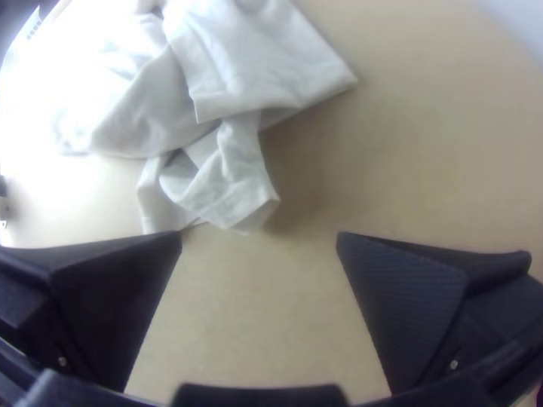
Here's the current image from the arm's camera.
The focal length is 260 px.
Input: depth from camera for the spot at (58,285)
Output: The depth is 0.04 m.
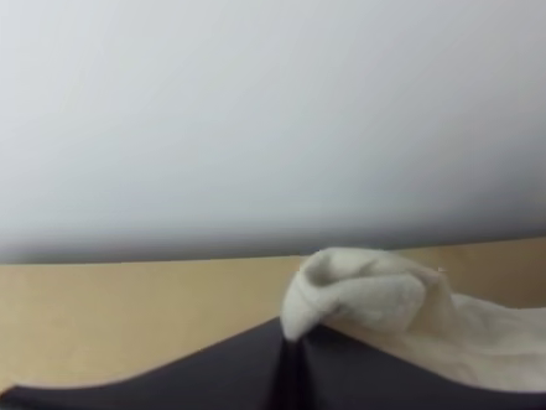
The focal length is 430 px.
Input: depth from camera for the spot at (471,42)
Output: The depth is 0.45 m.
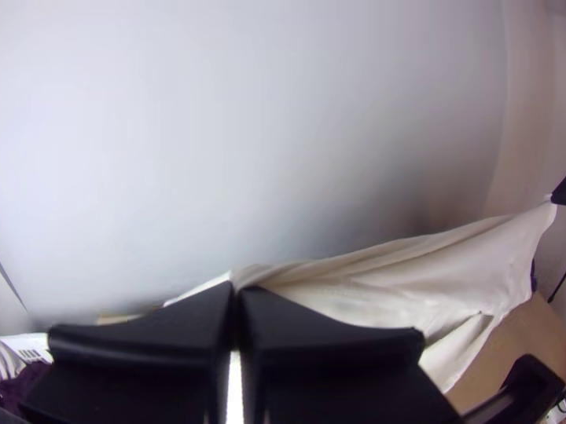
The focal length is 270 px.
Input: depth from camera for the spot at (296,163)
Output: The depth is 0.60 m.
